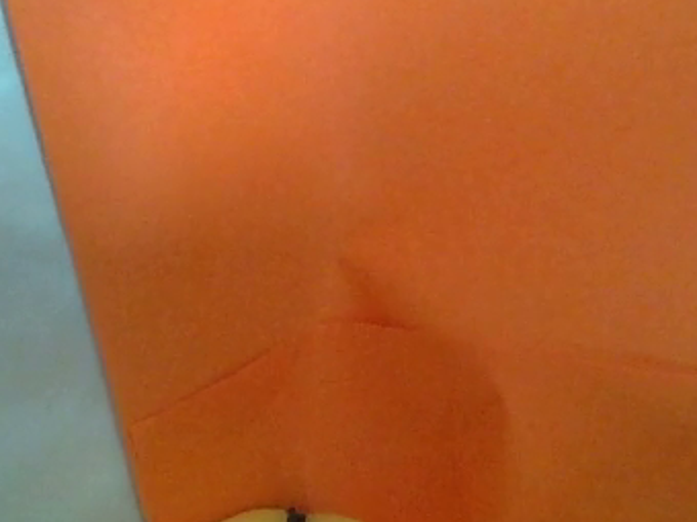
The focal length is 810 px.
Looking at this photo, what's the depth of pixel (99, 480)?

77 mm

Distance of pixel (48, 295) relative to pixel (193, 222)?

15 mm

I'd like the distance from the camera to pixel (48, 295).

70 mm

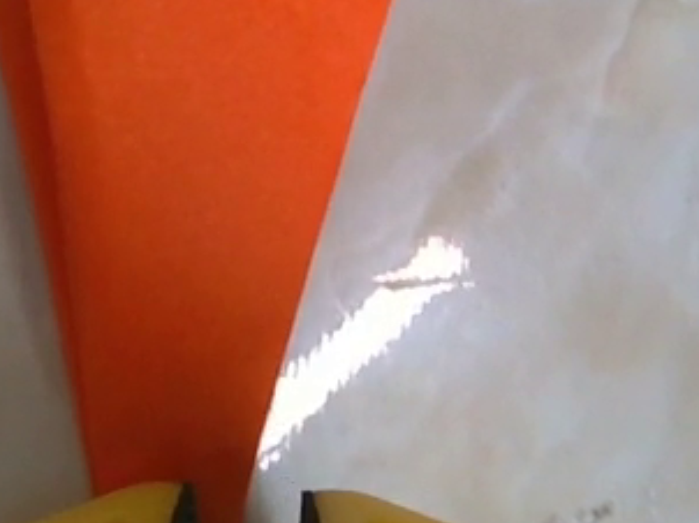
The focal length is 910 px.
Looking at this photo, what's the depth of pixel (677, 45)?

126 mm

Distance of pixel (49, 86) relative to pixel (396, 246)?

44 mm

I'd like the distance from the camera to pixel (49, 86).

82 mm

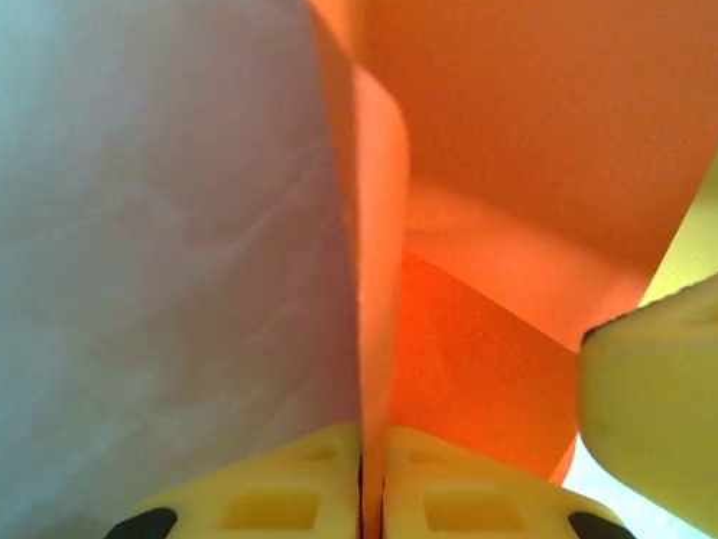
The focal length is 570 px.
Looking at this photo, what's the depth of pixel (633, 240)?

101 mm

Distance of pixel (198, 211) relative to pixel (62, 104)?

22 mm

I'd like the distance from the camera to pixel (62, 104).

67 mm

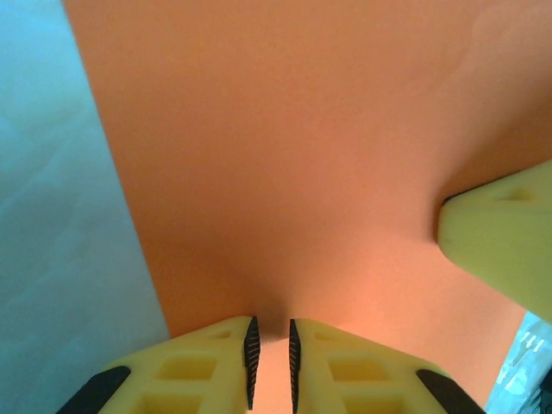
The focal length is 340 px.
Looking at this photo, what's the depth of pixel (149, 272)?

74 mm

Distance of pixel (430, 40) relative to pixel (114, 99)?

84 mm

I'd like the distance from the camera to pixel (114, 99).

61 mm

